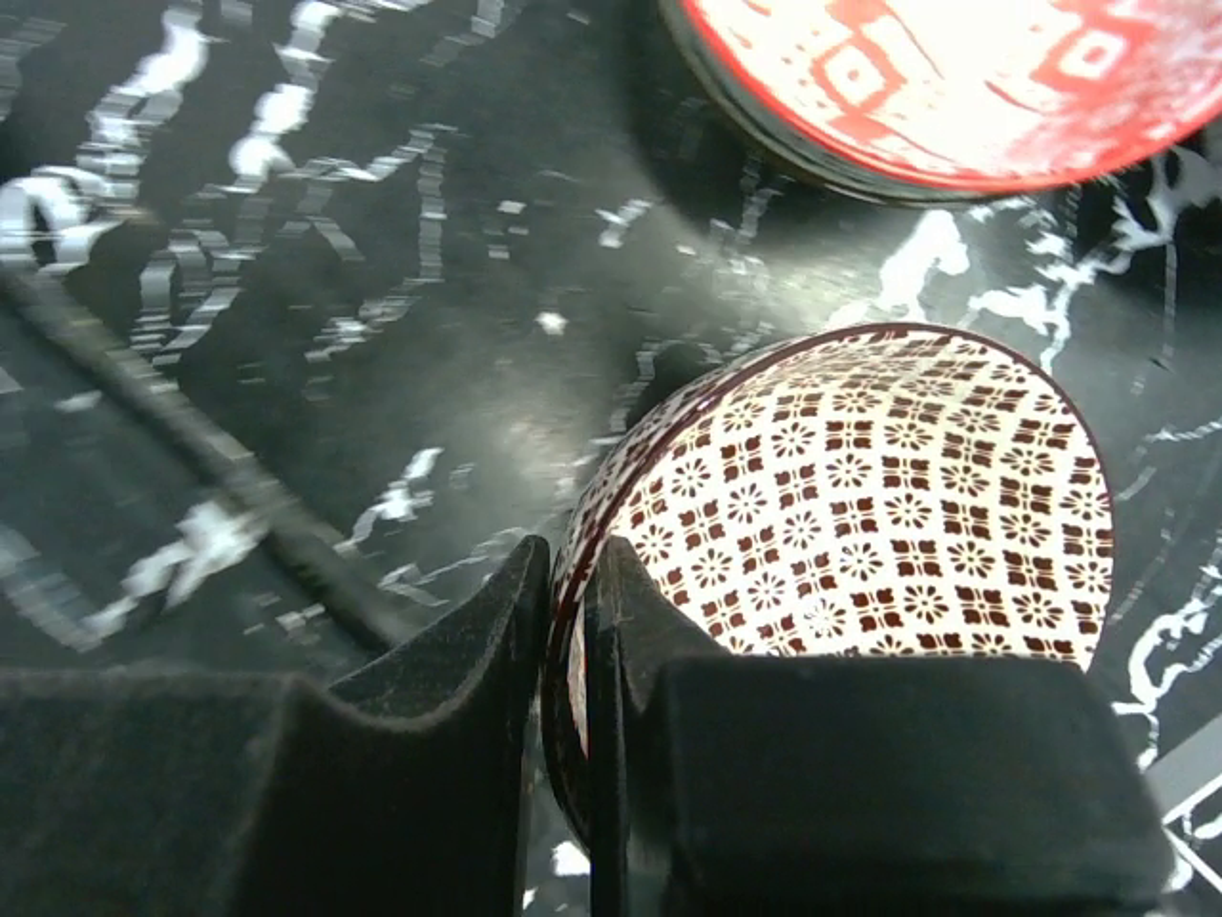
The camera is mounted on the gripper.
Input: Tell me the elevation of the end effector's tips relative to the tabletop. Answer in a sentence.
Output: I'd estimate 7.7 centimeters.
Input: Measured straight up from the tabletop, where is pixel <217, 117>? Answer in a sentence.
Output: Its height is 0.0 centimeters.
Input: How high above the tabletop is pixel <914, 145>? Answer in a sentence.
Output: It's 4.7 centimeters up.
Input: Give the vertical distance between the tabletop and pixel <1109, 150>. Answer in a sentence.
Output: Its height is 8.2 centimeters.
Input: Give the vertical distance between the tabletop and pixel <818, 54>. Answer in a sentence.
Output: It's 3.8 centimeters up.
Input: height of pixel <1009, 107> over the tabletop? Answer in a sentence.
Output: Its height is 4.4 centimeters.
